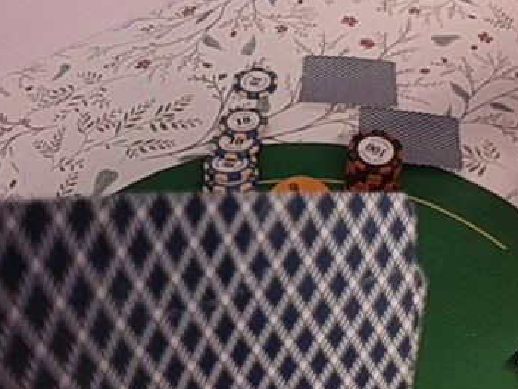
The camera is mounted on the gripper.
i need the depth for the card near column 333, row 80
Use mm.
439
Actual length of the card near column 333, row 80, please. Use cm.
8
